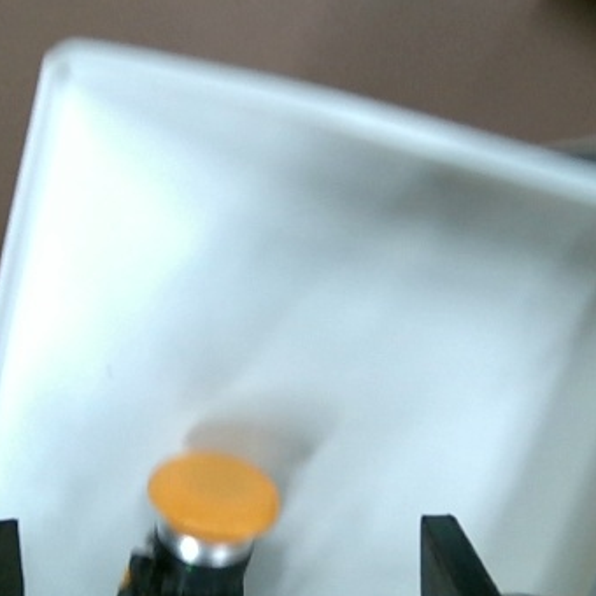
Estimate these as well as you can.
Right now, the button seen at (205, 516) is 4.4 centimetres from the gripper tips.
